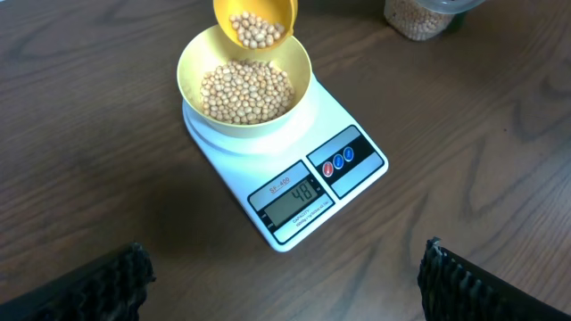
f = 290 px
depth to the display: 28cm
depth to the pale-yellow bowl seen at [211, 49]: 28cm
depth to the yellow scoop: 27cm
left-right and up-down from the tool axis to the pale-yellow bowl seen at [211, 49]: 8cm left, then 5cm up
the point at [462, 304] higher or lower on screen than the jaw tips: lower
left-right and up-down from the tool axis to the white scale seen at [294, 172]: 1cm right, then 6cm down
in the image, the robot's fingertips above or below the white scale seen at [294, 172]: below
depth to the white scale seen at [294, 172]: 29cm
